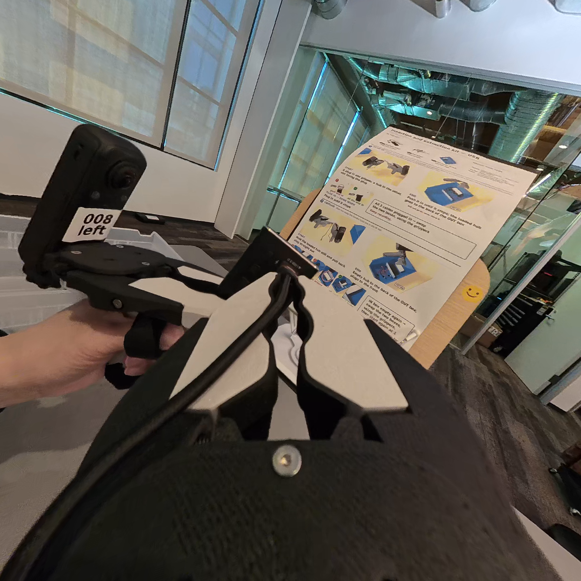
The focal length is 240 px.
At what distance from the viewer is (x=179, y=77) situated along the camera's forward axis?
8.015 ft

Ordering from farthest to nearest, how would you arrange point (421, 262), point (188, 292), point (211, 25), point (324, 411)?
point (211, 25)
point (421, 262)
point (188, 292)
point (324, 411)

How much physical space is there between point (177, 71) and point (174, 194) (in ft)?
3.883

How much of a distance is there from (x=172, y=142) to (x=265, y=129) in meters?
1.101

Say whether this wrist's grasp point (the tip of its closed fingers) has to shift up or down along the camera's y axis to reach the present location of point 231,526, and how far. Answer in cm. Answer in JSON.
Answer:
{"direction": "down", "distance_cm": 4.7}

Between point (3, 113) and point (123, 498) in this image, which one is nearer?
point (123, 498)

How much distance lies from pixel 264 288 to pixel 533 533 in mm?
645

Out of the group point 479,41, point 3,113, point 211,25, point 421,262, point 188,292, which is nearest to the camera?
point 188,292

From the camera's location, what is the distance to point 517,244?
15.291ft

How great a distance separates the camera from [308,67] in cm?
297.3

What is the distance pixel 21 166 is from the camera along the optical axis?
1927mm

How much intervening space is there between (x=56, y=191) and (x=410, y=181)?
1.516 ft

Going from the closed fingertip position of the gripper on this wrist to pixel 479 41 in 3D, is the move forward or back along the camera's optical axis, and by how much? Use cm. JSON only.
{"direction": "forward", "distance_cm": 182.8}

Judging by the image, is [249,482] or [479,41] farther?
[479,41]

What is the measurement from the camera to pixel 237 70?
2832mm

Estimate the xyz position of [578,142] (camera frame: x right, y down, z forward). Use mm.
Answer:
(2463, -1263, 2083)

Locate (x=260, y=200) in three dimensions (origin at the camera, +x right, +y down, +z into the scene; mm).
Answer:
(-435, -1329, 3597)

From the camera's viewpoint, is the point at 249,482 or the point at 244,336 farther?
the point at 244,336

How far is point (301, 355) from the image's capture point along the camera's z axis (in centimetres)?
8.0

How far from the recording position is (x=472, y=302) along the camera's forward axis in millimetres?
348

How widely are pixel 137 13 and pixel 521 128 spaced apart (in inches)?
172.90

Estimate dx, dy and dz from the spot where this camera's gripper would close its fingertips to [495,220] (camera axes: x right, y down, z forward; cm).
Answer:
(30.4, -9.7, 21.5)

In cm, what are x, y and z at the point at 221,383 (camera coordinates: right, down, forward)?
(-2.0, 2.7, 7.1)

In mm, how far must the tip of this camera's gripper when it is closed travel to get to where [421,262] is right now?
312

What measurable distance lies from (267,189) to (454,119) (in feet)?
11.208

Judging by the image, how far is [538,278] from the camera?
4437 millimetres

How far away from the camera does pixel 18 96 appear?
1.763m
